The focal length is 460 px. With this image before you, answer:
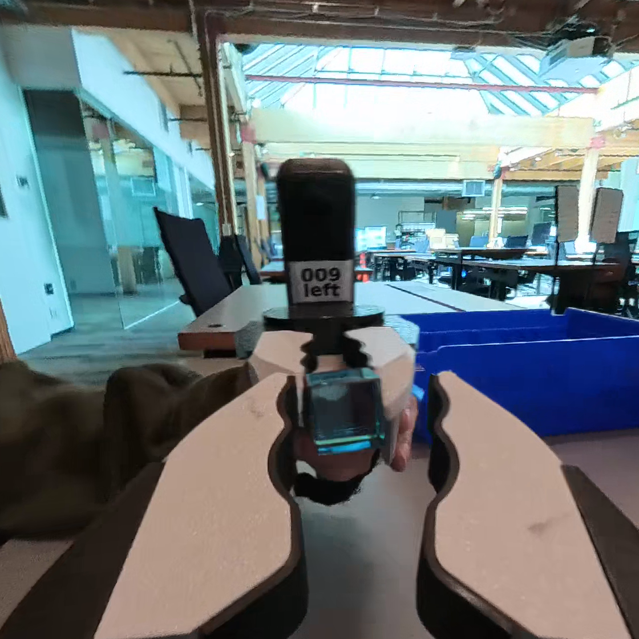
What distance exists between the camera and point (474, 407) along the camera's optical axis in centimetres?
10.5

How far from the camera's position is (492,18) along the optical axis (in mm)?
5113

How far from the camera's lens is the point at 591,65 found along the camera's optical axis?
16.405ft

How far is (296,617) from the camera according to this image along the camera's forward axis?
6.9 cm

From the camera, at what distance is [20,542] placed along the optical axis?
30.5 cm

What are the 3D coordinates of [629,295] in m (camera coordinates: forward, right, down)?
(3.638, 2.563, -0.144)

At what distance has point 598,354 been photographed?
0.415 meters

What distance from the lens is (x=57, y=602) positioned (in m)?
0.063

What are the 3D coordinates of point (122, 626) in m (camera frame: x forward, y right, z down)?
(0.059, -0.027, 0.043)

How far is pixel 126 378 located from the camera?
349 millimetres

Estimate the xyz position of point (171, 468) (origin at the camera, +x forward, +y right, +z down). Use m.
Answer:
(0.090, -0.029, 0.031)

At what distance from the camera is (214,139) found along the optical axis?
5.449m
